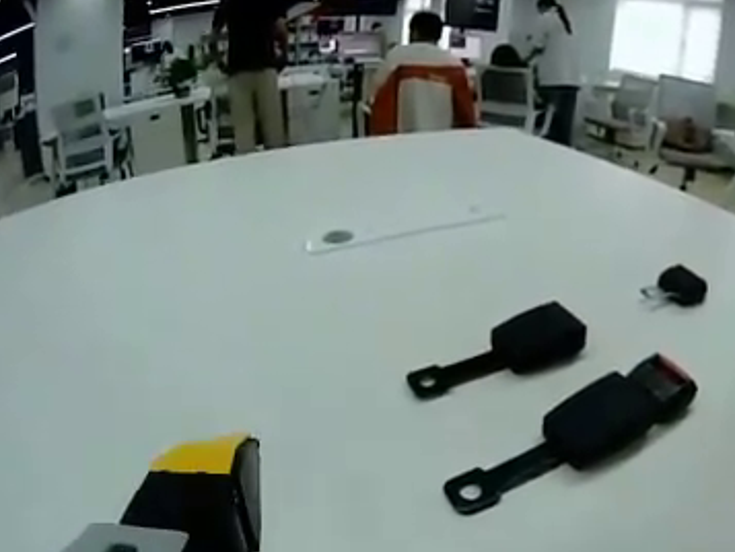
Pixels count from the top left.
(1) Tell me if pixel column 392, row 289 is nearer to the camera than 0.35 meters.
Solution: no
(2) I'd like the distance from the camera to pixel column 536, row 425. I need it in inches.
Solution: 11 inches
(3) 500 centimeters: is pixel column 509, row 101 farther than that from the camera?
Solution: no
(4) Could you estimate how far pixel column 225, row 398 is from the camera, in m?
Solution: 0.34 meters
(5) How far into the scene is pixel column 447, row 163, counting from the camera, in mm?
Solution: 893 millimeters
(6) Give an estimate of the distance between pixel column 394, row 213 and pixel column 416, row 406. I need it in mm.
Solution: 389 millimeters
